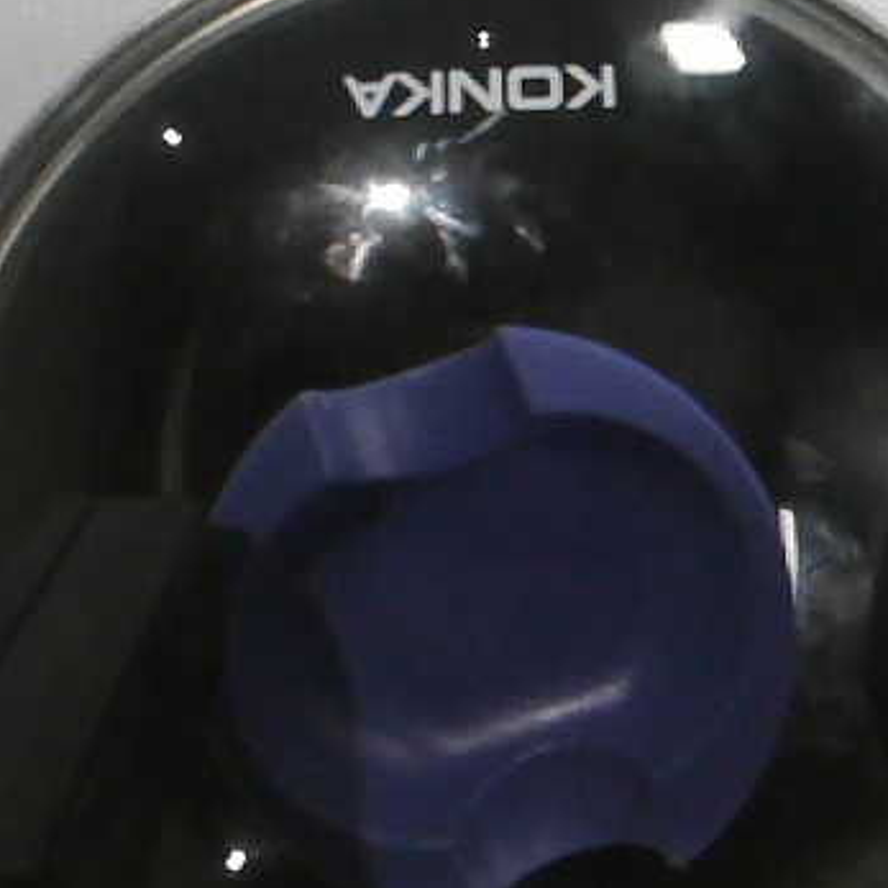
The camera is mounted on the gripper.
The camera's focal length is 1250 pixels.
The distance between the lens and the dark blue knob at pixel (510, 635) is 5.2 in.
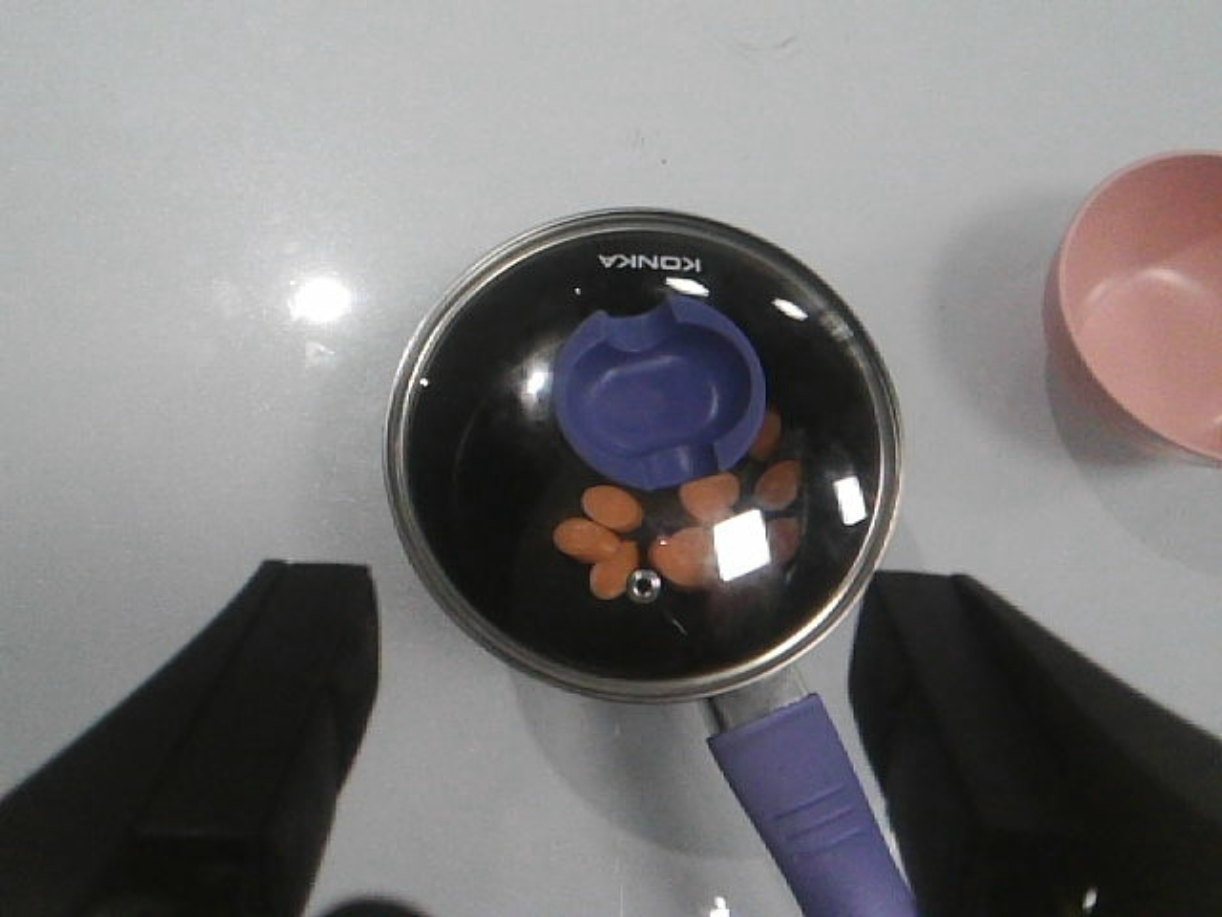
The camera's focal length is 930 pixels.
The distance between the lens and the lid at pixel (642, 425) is 10.6 in.
